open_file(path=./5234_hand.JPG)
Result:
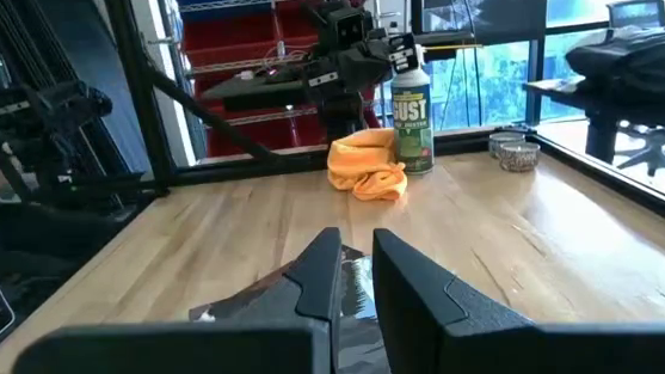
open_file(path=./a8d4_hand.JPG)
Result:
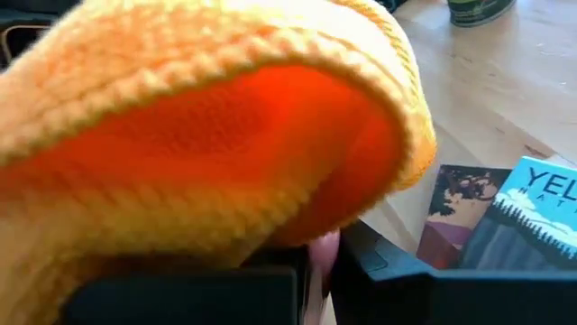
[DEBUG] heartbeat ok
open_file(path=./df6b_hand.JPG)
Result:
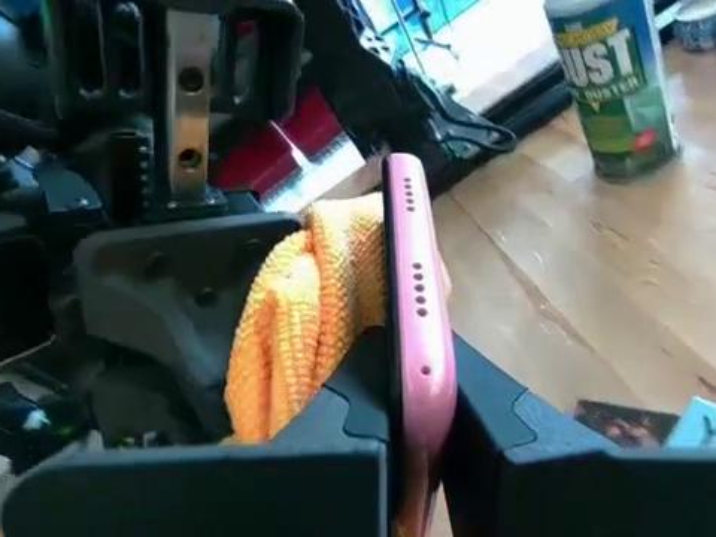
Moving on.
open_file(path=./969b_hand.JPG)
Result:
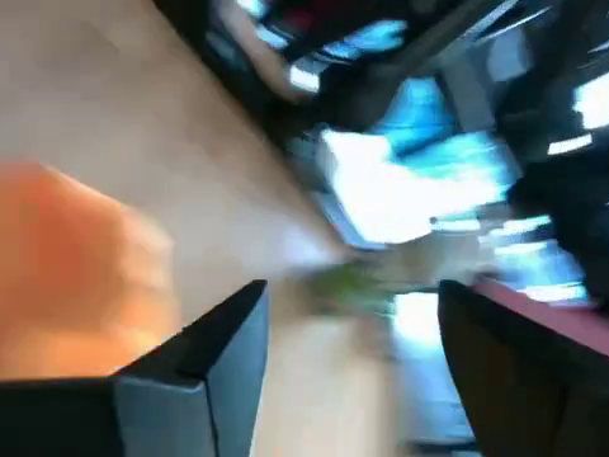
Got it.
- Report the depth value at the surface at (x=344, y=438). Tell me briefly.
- 16.3 in, roughly.
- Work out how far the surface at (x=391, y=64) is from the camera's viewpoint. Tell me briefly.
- Depth: 17.0 in.
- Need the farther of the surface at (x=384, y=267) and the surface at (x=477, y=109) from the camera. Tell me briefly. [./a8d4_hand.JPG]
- Farther: the surface at (x=477, y=109)
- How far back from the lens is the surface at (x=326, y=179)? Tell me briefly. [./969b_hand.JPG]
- Approximately 21.6 in.
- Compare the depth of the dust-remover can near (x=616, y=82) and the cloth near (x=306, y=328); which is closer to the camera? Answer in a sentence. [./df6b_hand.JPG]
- The cloth is nearer.
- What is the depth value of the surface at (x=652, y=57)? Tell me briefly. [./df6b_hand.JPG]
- 13.1 in or so.
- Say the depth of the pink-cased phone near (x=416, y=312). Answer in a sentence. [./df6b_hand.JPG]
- The pink-cased phone near (x=416, y=312) sits about 3.3 in away.
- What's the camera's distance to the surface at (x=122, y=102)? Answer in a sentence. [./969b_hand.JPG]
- I'd say 13.4 in.
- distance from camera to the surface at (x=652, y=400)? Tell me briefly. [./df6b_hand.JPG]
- 10.8 in from the camera.
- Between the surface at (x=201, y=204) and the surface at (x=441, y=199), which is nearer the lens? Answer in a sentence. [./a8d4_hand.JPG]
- Pretty sure it's the surface at (x=201, y=204).
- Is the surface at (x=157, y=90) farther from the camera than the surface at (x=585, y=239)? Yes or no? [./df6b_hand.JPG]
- No
